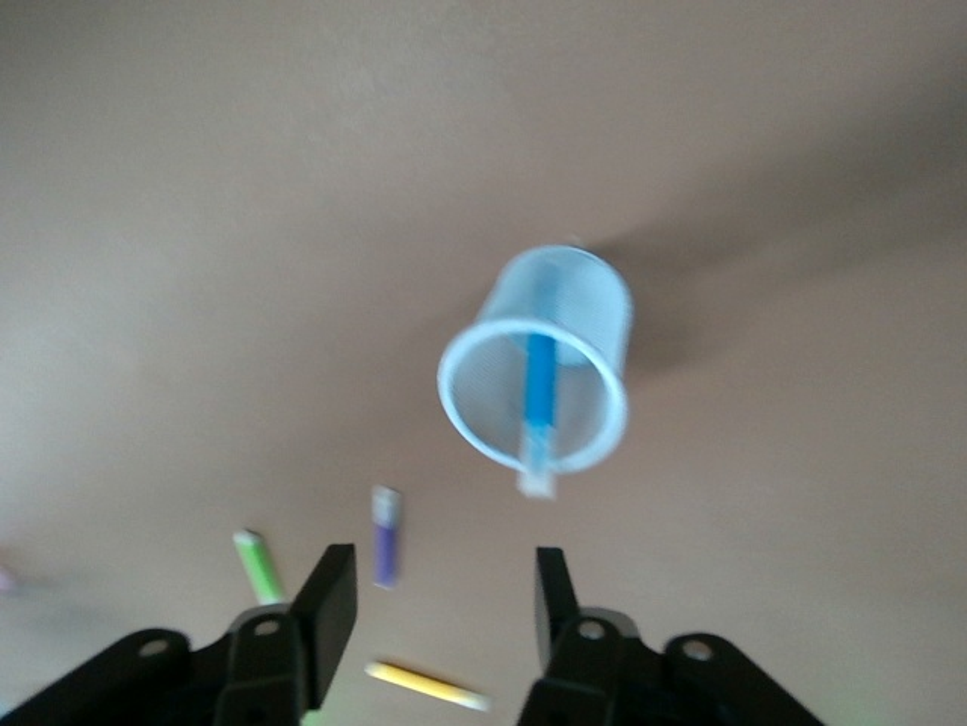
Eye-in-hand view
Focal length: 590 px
> what sideways move puts the gripper in line with the purple pen at <387, 499>?
I'd say 7.2 cm to the left.
> Question for the scene: gripper goes 20 cm ahead in its facing direction — is the purple pen at <387, 499> still beyond it? Return a boolean.
true
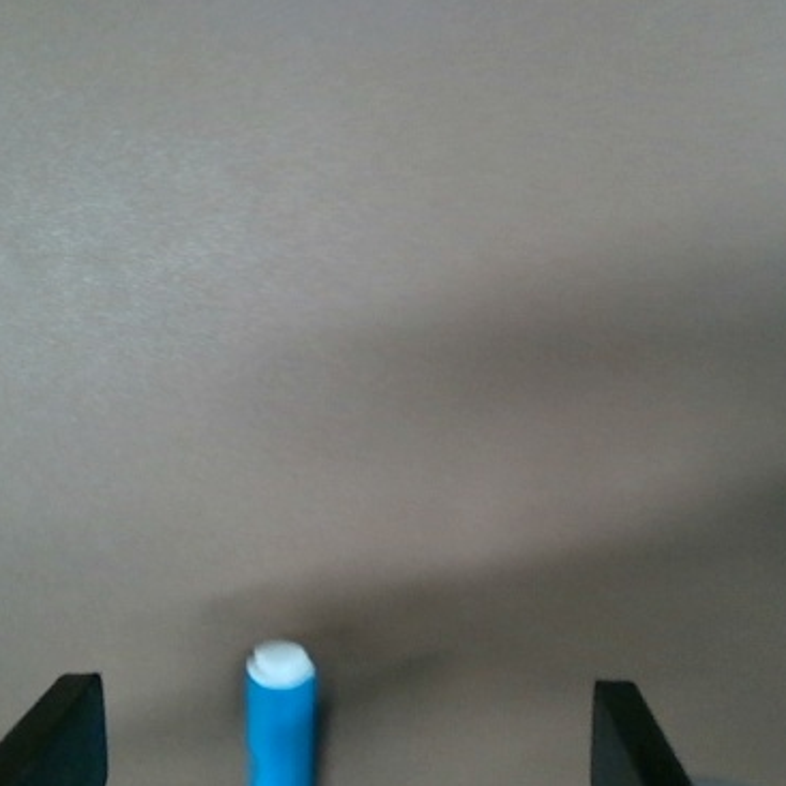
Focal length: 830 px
> what sideways move puts the gripper in line with the blue marker at <281, 673>?
I'd say 2.0 cm to the left.
